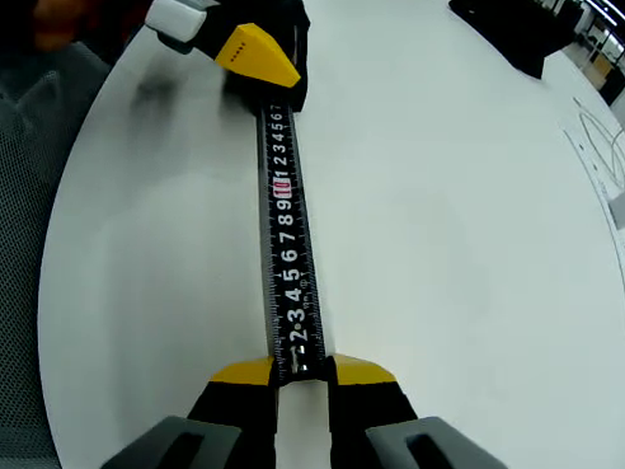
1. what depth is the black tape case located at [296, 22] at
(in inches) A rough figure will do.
5 in.
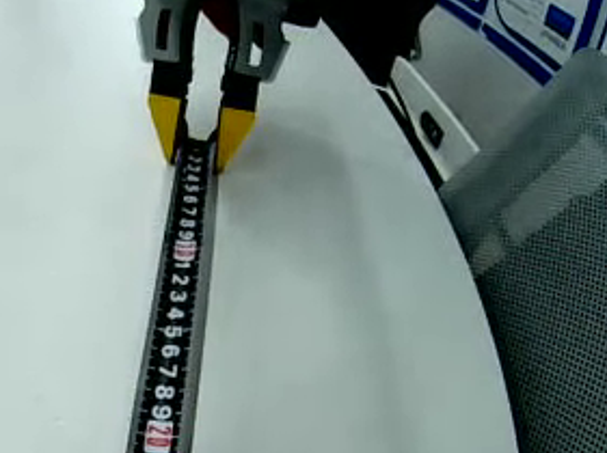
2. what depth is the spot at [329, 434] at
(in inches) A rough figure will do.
7 in.
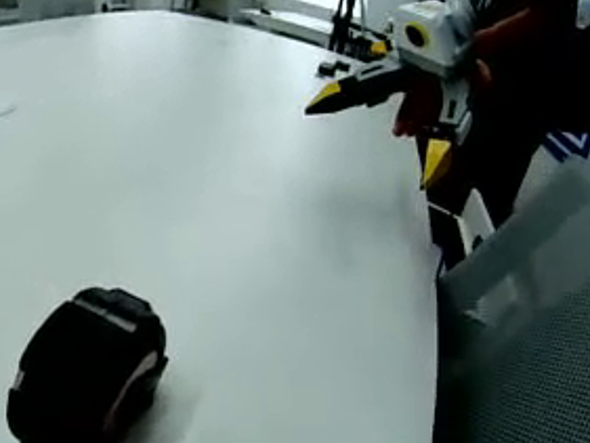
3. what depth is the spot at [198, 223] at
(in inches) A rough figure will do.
16 in.
